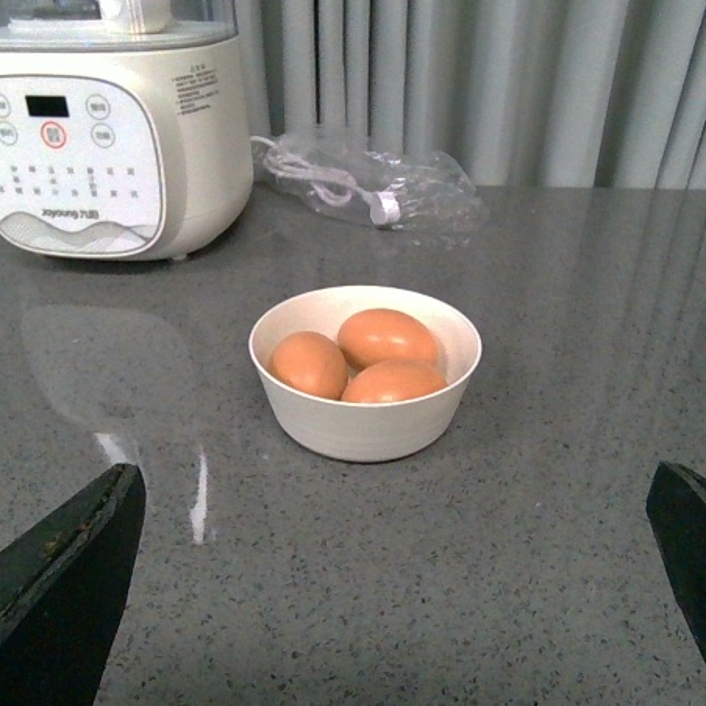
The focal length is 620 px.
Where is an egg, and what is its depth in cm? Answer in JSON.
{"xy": [306, 358], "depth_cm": 31.5}
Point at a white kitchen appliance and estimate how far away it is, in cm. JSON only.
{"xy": [105, 130], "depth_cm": 43.0}
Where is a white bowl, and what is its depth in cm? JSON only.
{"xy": [335, 428], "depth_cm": 28.7}
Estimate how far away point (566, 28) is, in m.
0.645
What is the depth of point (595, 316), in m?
0.442
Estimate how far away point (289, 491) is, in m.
0.292
